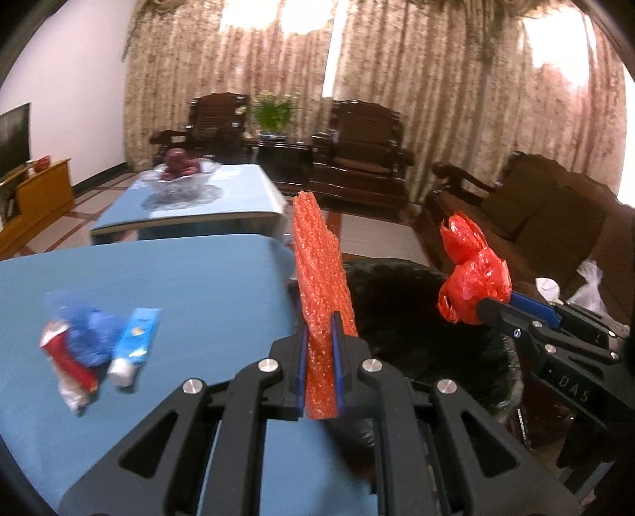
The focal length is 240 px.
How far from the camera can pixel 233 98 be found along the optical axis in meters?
2.111

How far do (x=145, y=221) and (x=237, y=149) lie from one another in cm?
200.4

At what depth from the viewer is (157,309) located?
29.0 cm

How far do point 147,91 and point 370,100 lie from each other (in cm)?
300.6

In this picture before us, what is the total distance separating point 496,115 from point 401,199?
1.587 m

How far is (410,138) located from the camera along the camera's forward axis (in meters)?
2.290

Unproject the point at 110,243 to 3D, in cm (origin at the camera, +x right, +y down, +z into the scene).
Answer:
(-56.9, -4.7, 48.4)

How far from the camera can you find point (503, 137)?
1.660m

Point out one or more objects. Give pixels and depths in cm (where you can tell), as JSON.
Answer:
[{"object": "red tube", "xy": [76, 370]}, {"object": "glass fruit bowl", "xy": [181, 182]}, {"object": "crumpled blue wrapper", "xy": [93, 337]}, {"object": "orange foam net sheet", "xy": [323, 278]}, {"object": "sofa", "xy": [535, 223]}, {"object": "bin", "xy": [417, 317], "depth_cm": 43.2}]

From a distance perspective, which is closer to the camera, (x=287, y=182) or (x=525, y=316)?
(x=525, y=316)

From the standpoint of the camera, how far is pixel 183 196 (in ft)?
2.027

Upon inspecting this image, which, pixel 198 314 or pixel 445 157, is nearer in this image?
pixel 198 314

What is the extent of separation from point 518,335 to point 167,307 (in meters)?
0.386

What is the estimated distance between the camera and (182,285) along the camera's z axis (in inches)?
13.43

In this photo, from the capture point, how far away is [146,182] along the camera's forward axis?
1.823 feet

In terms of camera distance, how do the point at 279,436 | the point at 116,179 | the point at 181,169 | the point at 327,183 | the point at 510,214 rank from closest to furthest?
the point at 279,436 → the point at 181,169 → the point at 510,214 → the point at 327,183 → the point at 116,179

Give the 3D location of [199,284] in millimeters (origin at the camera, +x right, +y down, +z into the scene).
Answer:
(-188, 38, 351)

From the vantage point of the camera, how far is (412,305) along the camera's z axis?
42.9 centimetres
